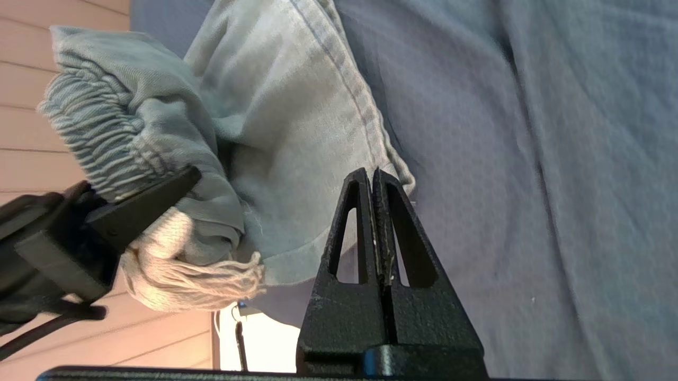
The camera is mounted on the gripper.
Q: I need to know if the spot at pixel (627, 229) is closer than 3 inches to the camera.
A: nope
Q: Please verify whether the lens is less than 20 inches from the spot at pixel (203, 161).
A: yep
Q: What depth would a depth sensor at the camera report for the spot at pixel (270, 145)? Give it in inches. Number only.
A: 11.6
